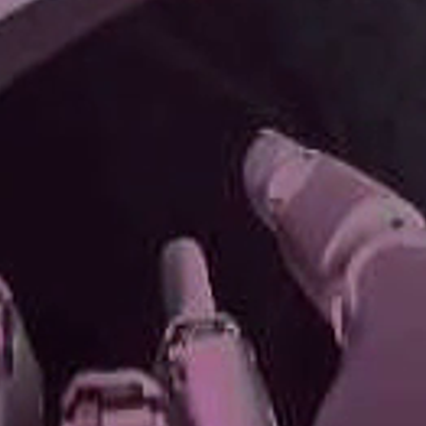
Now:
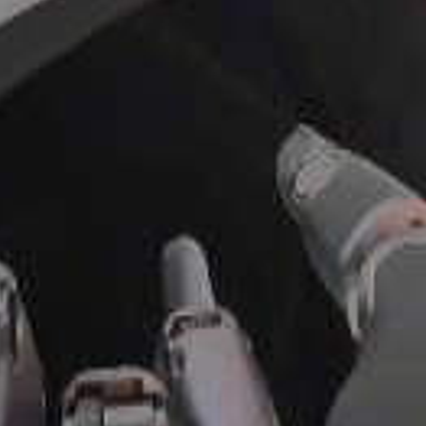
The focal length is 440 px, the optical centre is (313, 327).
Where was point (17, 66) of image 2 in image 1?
[6, 67]
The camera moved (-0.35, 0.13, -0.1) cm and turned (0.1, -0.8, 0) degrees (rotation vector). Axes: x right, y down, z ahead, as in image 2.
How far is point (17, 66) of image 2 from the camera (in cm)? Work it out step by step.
Same point in image 1: (6, 67)
Lens distortion: too large to triangulate
Depth ≈ 22.2 cm
